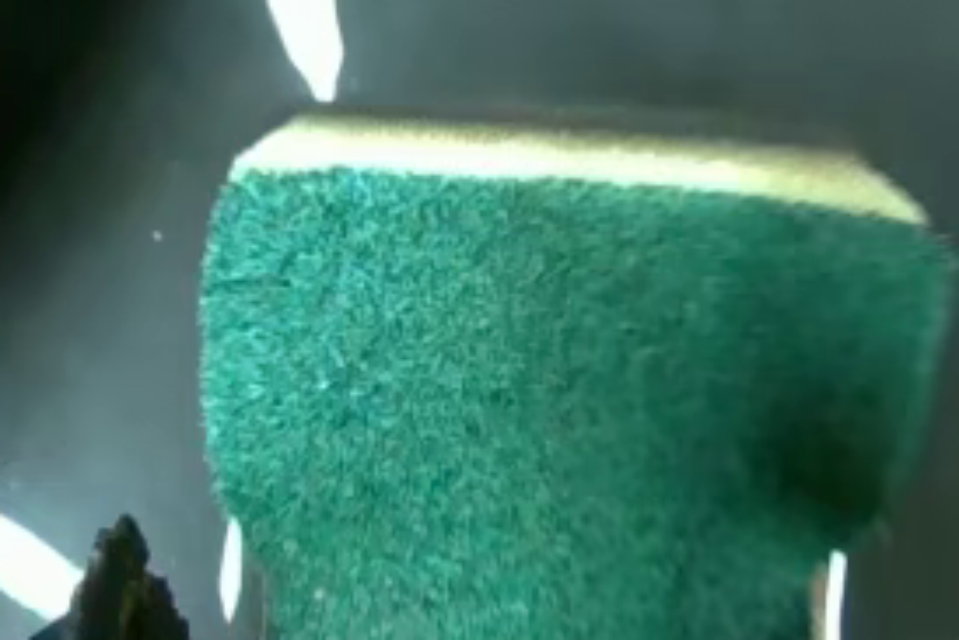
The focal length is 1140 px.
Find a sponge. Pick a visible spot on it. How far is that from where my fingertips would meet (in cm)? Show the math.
Where the fingertips would meet: pixel (563, 635), depth ≈ 9.5 cm
Sponge: pixel (575, 337), depth ≈ 8.5 cm
Forward = object depth - fingertip depth = 8.5 - 9.5 = -1.0 cm
Right of the fingertips ≈ 0.1 cm
Down from the fingertips ≈ -2.6 cm
Distance = √(forward² + right² + down²) = √((-1.0)² + 0.1² + (-2.6)²) = 2.8 cm
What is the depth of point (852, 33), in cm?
11.0
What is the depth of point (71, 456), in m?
0.12
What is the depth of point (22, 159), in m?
0.11
